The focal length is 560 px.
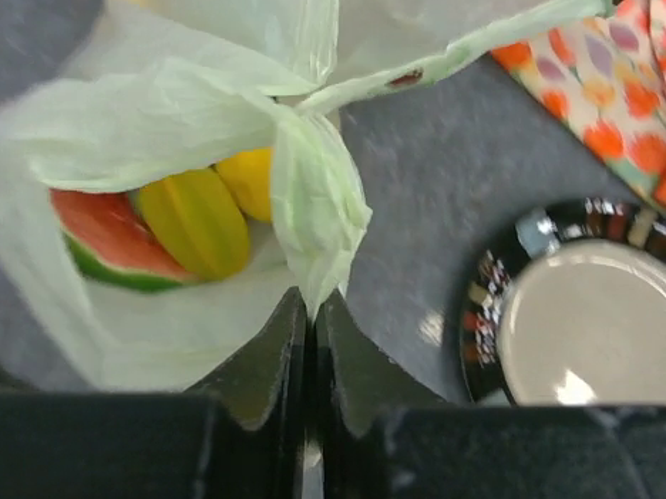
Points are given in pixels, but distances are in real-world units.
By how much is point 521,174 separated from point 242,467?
17.48 inches

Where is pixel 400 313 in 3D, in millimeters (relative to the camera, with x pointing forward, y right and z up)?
(418, 50, -47)

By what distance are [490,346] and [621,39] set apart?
0.959ft

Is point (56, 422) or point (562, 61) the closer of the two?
point (56, 422)

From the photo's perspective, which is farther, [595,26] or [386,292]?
[595,26]

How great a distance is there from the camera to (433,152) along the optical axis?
1.484ft

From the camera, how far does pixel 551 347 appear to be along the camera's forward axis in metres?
0.41

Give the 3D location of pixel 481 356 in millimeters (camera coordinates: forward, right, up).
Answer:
(393, 103, -74)

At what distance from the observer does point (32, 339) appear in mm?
402

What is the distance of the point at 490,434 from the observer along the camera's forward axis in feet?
0.11

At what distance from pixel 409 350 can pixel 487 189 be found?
143 mm

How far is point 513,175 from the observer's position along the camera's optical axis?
450mm

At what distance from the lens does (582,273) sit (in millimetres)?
419

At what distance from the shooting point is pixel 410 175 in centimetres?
44.7

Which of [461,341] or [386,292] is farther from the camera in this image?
[386,292]

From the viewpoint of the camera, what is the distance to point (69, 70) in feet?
1.48

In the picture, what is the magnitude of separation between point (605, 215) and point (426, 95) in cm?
16.9

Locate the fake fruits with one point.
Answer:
(189,218)
